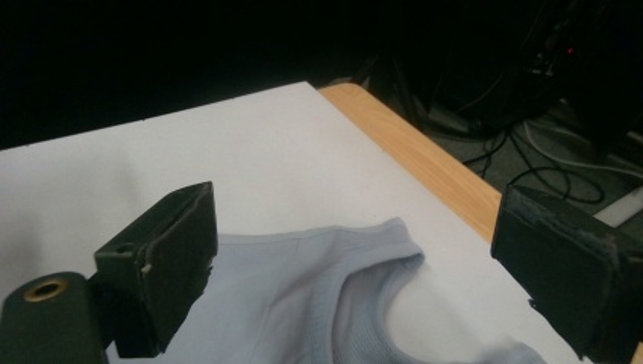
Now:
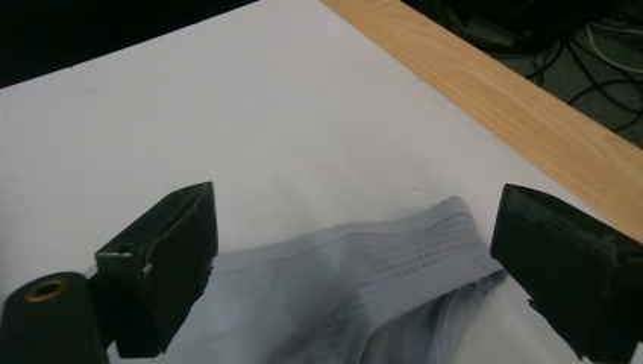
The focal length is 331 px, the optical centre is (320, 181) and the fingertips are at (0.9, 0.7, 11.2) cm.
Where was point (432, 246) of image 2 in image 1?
[381, 239]
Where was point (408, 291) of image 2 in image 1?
[366, 258]
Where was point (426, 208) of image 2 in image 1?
[379, 223]
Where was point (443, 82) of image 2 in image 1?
[398, 154]
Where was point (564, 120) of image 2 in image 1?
[473, 185]
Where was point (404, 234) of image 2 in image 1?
[366, 234]
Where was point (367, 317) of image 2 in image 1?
[344, 268]
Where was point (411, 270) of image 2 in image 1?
[369, 249]
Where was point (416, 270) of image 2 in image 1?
[372, 249]
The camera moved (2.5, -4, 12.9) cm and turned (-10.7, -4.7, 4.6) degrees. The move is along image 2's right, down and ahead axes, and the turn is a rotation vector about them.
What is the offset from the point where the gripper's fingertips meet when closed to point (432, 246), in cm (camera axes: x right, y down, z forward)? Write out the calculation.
Same point in image 1: (381, 239)
Lens distortion: small
With the camera's turn undone = (381, 239) rotated by (10.7, 4.7, -4.6) degrees = (411, 171)
Disparity in y = 171 − 246 = -75 px
Pixels from centre = 171 − 181 = -10 px
Depth = (focal length × move down − pixels from centre × move ahead) ÷ disparity = (331 × (-4) − (-10) × 12.9) ÷ (-75) = (-1324 − (-129)) ÷ (-75) = -1195 ÷ (-75) = 15.9 cm
Right of the camera = (x − centre x) × depth ÷ focal length = (432 − 320) × 15.9 ÷ 331 = 5.4 cm
Down from the camera = (y − centre y) × depth ÷ focal length = (246 − 181) × 15.9 ÷ 331 = 3.1 cm
Offset = (right, down, depth) − fingertips = (5.4, 3.1, 15.9) − (0.9, 0.7, 11.2) = (4.5, 2.4, 4.7) cm
Would the fingertips close on that exact spot? no
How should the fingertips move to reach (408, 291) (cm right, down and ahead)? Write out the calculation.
Same point in image 1: (366, 258)
Lens distortion: small
With the camera's turn undone = (366, 258) rotated by (10.7, 4.7, -4.6) degrees = (396, 191)
Disparity in y = 191 − 291 = -100 px
Pixels from centre = 191 − 181 = 10 px
Depth = (focal length × move down − pixels from centre × move ahead) ÷ disparity = (331 × (-4) − 10 × 12.9) ÷ (-100) = (-1324 − 129) ÷ (-100) = -1453 ÷ (-100) = 14.5 cm
Right of the camera = (x − centre x) × depth ÷ focal length = (408 − 320) × 14.5 ÷ 331 = 3.9 cm
Down from the camera = (y − centre y) × depth ÷ focal length = (291 − 181) × 14.5 ÷ 331 = 4.8 cm
Offset = (right, down, depth) − fingertips = (3.9, 4.8, 14.5) − (0.9, 0.7, 11.2) = (3.0, 4.1, 3.3) cm
Would the fingertips close on that exact spot? no
